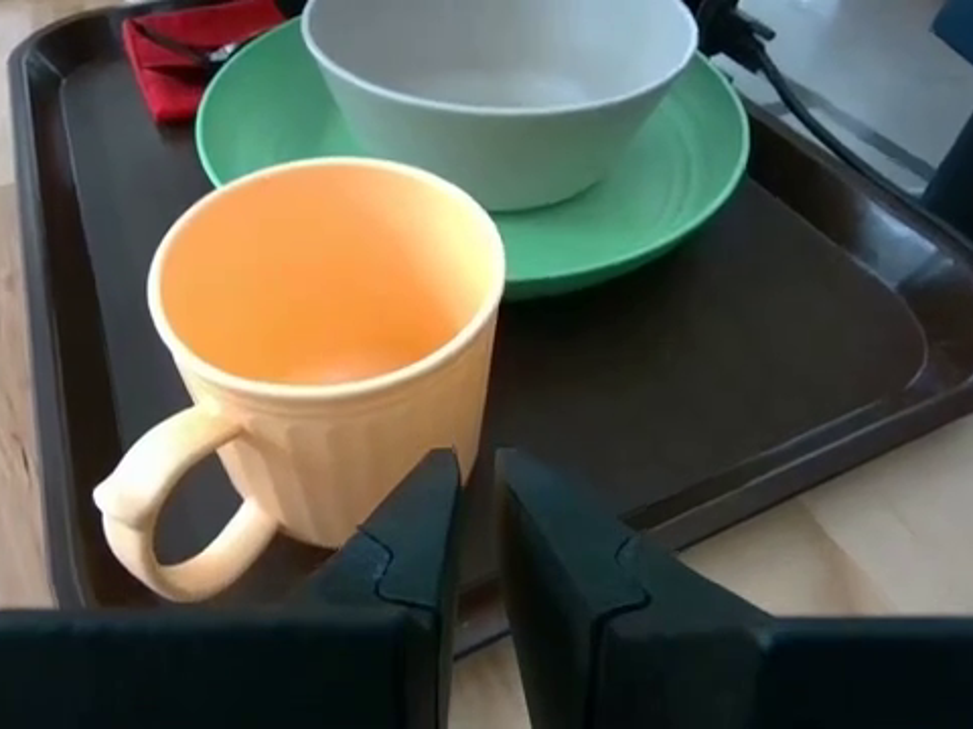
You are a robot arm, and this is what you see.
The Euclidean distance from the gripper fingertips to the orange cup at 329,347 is 130 millimeters.
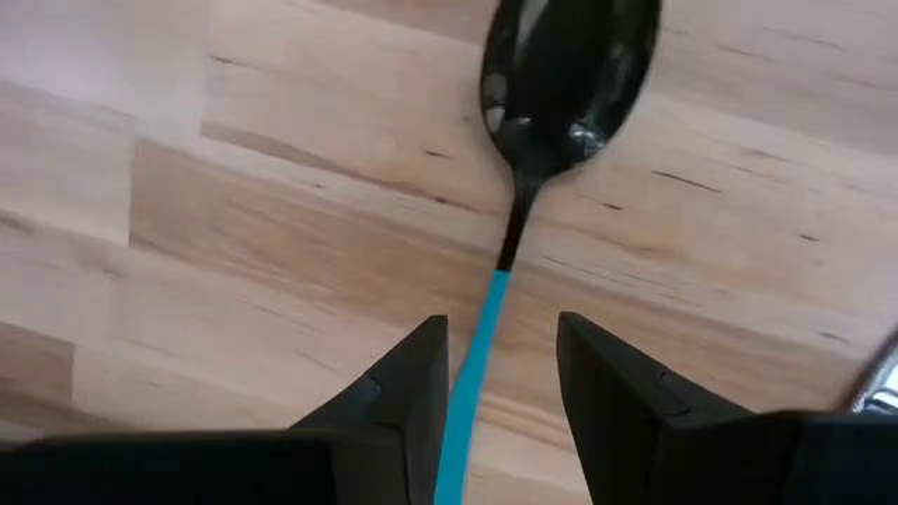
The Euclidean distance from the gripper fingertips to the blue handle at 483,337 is 41 millimeters.
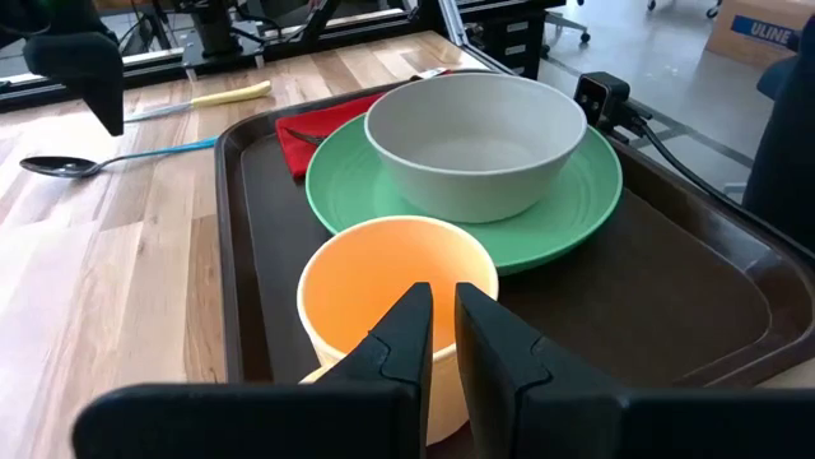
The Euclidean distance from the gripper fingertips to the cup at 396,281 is 119 millimeters.
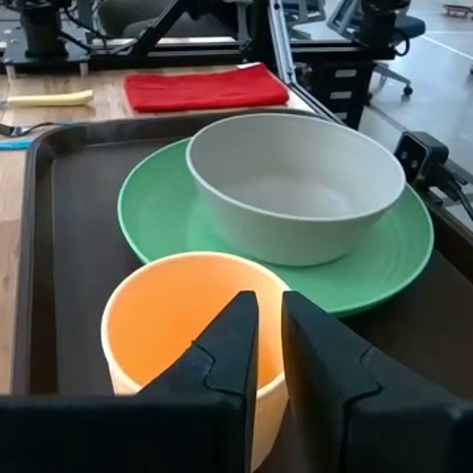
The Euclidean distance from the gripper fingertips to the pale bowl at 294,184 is 324 millimeters.
